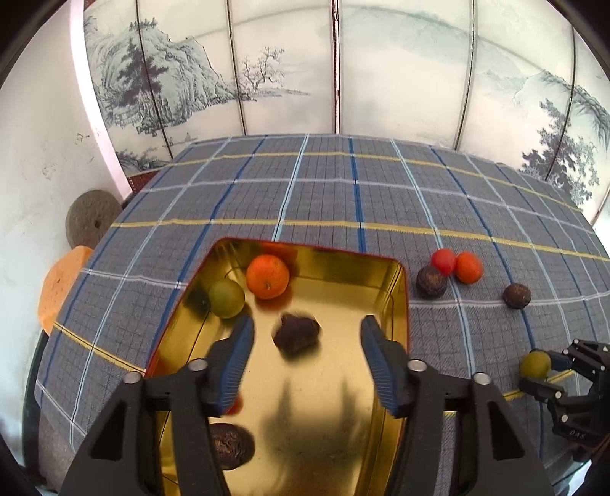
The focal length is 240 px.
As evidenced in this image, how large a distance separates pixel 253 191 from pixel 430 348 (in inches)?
12.68

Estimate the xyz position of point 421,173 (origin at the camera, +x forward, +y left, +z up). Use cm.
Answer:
(38.4, -21.7, 16.0)

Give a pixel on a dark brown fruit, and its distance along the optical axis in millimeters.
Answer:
(297, 332), 178 millimeters

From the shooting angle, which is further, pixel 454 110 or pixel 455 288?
pixel 454 110

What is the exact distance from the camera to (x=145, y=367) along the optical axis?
0.174 meters

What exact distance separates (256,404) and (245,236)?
196mm

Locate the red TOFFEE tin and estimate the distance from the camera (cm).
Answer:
[400, 305], 17.6 cm

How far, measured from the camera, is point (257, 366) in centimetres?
18.1

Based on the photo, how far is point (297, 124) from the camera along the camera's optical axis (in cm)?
85.2

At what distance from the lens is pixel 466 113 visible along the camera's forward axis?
606 millimetres

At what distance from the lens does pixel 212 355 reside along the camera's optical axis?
79mm

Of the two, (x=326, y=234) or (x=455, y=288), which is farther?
(x=326, y=234)

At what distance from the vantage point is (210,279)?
0.670ft

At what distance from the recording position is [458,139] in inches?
27.56

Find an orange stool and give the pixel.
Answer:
(61,286)

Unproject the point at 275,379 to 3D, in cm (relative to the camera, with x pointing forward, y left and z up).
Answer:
(17.4, 2.5, -9.9)

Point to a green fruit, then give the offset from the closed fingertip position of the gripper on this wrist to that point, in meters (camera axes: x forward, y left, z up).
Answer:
(226, 298), offset (0.061, 0.068, 0.000)

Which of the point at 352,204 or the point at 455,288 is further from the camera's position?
the point at 352,204

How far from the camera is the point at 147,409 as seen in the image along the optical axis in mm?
51

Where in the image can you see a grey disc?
(88, 218)

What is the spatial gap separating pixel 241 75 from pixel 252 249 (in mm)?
997

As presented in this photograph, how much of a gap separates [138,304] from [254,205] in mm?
209
